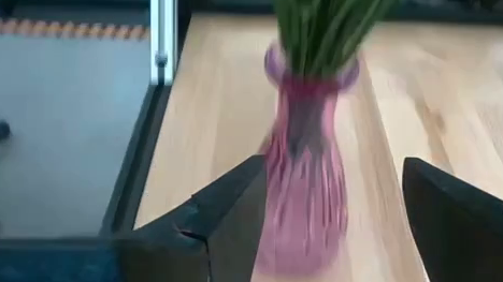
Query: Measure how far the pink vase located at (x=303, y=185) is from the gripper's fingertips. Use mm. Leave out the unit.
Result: 59
